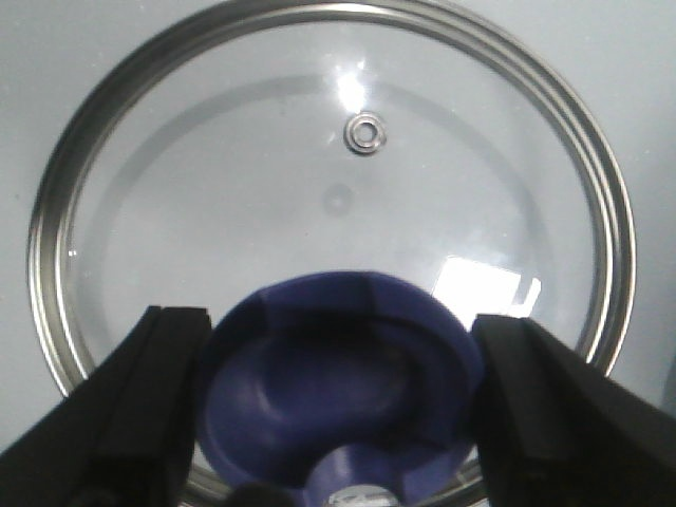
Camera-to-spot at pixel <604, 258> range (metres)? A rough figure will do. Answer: 0.15 m
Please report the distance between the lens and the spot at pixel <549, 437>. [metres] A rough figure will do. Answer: 0.08 m
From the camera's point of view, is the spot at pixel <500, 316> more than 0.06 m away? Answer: yes
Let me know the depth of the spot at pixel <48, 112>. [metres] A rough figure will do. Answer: 0.16 m
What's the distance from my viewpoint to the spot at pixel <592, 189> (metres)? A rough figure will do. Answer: 0.15 m
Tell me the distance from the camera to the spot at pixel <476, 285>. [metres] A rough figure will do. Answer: 0.19 m
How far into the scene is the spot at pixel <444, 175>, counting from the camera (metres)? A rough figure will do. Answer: 0.18 m
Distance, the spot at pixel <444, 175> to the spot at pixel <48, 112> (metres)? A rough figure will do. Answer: 0.13 m
